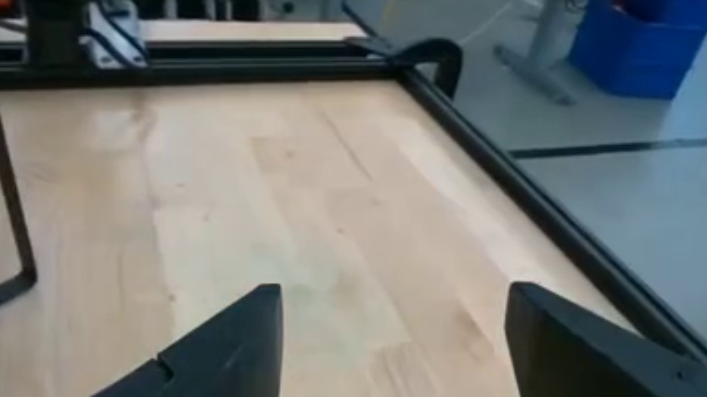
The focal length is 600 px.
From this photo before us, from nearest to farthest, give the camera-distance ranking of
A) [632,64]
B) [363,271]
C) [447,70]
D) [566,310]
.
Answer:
1. [566,310]
2. [363,271]
3. [447,70]
4. [632,64]

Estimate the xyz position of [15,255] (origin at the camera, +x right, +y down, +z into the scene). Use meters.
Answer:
(-0.219, 0.037, 0.371)

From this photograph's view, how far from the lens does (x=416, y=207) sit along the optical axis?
48.7 centimetres

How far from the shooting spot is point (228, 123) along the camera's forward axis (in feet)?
1.82

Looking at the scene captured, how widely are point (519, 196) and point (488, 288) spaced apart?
12.8 centimetres

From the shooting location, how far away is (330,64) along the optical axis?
2.165 feet

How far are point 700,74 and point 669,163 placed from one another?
136.7 centimetres

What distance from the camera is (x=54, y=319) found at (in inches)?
13.16

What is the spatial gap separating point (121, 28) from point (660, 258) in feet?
6.07

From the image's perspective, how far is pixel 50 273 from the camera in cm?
36.3

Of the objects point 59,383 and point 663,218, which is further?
point 663,218

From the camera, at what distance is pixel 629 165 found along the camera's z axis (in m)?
2.44

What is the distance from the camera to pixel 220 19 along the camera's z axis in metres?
2.18

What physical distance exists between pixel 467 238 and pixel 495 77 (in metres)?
2.69

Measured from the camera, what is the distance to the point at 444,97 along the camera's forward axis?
63.9cm

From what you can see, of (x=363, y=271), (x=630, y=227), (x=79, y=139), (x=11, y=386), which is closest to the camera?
(x=11, y=386)

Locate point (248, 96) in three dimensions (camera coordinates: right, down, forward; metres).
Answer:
(-0.109, -0.106, 0.607)

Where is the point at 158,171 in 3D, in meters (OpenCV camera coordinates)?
(-0.159, -0.022, 0.473)

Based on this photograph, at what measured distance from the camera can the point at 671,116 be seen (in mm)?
2937

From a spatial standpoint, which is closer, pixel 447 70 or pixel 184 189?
pixel 184 189

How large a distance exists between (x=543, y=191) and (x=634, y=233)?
1714mm

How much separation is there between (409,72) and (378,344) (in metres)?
0.40

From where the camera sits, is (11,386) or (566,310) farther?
(11,386)
